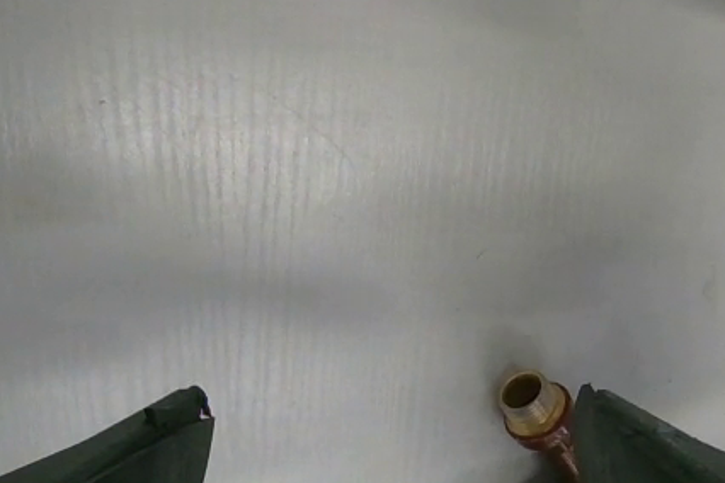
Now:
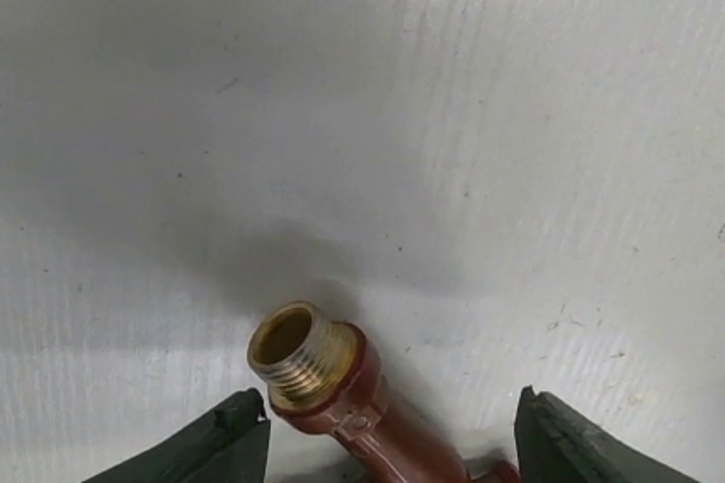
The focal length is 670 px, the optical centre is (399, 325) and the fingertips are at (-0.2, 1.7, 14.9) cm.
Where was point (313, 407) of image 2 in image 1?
[544, 432]
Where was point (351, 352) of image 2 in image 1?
[562, 399]
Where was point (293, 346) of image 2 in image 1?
[531, 396]
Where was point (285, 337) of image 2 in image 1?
[520, 391]
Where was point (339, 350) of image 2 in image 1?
[555, 398]
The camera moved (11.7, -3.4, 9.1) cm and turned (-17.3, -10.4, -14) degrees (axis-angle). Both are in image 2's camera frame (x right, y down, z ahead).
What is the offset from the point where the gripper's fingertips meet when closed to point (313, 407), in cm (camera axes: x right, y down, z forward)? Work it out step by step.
Match in image 1: (544, 432)
Lens distortion: small
Corrected for the turn = (544, 432) rotated by (17.3, 10.4, 14) degrees = (668, 279)
Shift in x = 668 - 313 = 355 px
Pixels from centre = 668 - 399 = 269 px
Depth = (focal length · move right - pixels from centre · move ahead) / shift = (670 · 11.7 - 269 · 9.1) / 355 = (7839 - 2447.9) / 355 = 5391.1 / 355 = 15.2 cm
Right of the camera = (x - centre x) · depth / focal length = (313 - 399) · 15.2 / 670 = -2.0 cm
Down from the camera = (y - centre y) · depth / focal length = (407 - 325) · 15.2 / 670 = 1.9 cm
Offset = (right, down, depth) - fingertips = (-2.0, 1.9, 15.2) - (-0.2, 1.7, 14.9) = (-1.8, 0.2, 0.3) cm
Is that point where the fingertips would close? yes
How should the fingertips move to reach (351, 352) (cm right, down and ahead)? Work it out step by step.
Match in image 1: (562, 399)
Lens distortion: small
Corrected for the turn = (562, 399) rotated by (17.3, 10.4, 14) degrees = (699, 250)
Shift in x = 699 - 351 = 348 px
Pixels from centre = 699 - 399 = 300 px
Depth = (focal length · move right - pixels from centre · move ahead) / shift = (670 · 11.7 - 300 · 9.1) / 348 = (7839 - 2730) / 348 = 5109 / 348 = 14.7 cm
Right of the camera = (x - centre x) · depth / focal length = (351 - 399) · 14.7 / 670 = -1.1 cm
Down from the camera = (y - centre y) · depth / focal length = (352 - 325) · 14.7 / 670 = 0.6 cm
Offset = (right, down, depth) - fingertips = (-1.1, 0.6, 14.7) - (-0.2, 1.7, 14.9) = (-0.9, -1.1, -0.2) cm
Is that point where the fingertips would close? maybe
